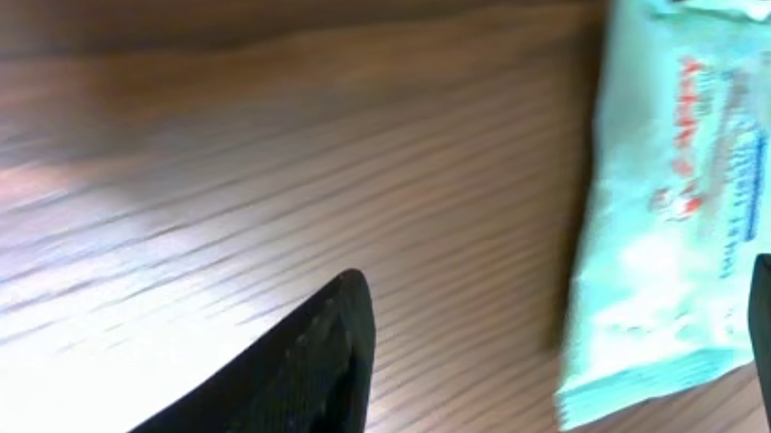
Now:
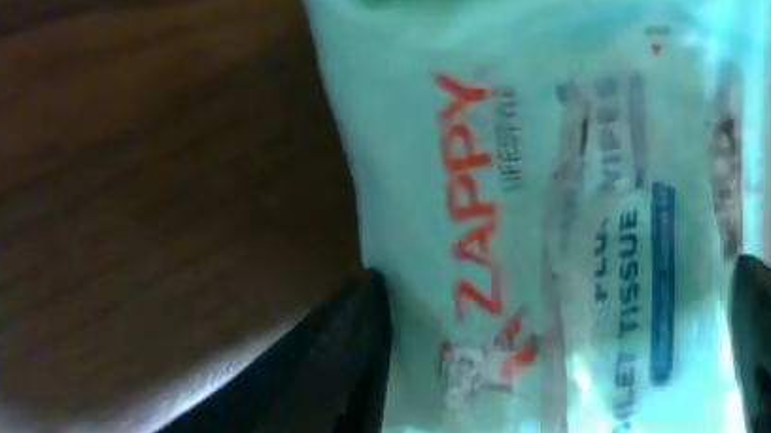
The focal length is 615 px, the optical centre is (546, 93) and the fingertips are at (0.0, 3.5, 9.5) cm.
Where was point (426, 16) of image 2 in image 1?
[675, 28]
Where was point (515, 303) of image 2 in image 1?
[695, 175]
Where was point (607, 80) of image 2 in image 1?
[746, 73]
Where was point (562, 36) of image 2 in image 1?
[729, 48]
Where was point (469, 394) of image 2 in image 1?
[666, 219]
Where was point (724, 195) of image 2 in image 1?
out of view
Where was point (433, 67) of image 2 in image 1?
[677, 52]
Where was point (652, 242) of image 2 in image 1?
[756, 160]
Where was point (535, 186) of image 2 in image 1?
[714, 117]
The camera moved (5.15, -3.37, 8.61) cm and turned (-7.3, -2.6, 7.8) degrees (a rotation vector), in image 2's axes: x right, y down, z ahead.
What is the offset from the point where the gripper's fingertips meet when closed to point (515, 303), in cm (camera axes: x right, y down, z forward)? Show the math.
In image 1: (695, 175)
Lens distortion: small
Corrected for the turn = (695, 175) rotated by (7.3, 2.6, -7.8) degrees = (728, 74)
Disparity in y = 74 - 303 = -229 px
Pixels from centre = 74 - 93 = -19 px
Depth = (focal length * move down - pixels from centre * move ahead) / disparity = (615 * (-3.37) - (-19) * 8.61) / (-229) = (-2072.55 - (-163.59)) / (-229) = -1908.96 / (-229) = 8.3 cm
Right of the camera = (x - centre x) * depth / focal length = (515 - 546) * 8.3 / 615 = -0.4 cm
Down from the camera = (y - centre y) * depth / focal length = (303 - 93) * 8.3 / 615 = 2.8 cm
From the fingertips = (right, down, depth) - fingertips = (-0.4, 2.8, 8.3) - (0.0, 3.5, 9.5) = (-0.4, -0.7, -1.2) cm
Between the fingers? maybe
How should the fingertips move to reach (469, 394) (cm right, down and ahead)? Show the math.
In image 1: (666, 219)
Lens distortion: small
Corrected for the turn = (666, 219) rotated by (7.3, 2.6, -7.8) degrees = (704, 121)
Disparity in y = 121 - 394 = -273 px
Pixels from centre = 121 - 93 = 28 px
Depth = (focal length * move down - pixels from centre * move ahead) / disparity = (615 * (-3.37) - 28 * 8.61) / (-273) = (-2072.55 - 241.08) / (-273) = -2313.63 / (-273) = 8.5 cm
Right of the camera = (x - centre x) * depth / focal length = (469 - 546) * 8.5 / 615 = -1.1 cm
Down from the camera = (y - centre y) * depth / focal length = (394 - 93) * 8.5 / 615 = 4.2 cm
From the fingertips = (right, down, depth) - fingertips = (-1.1, 4.2, 8.5) - (0.0, 3.5, 9.5) = (-1.1, 0.7, -1.0) cm
Between the fingers? yes
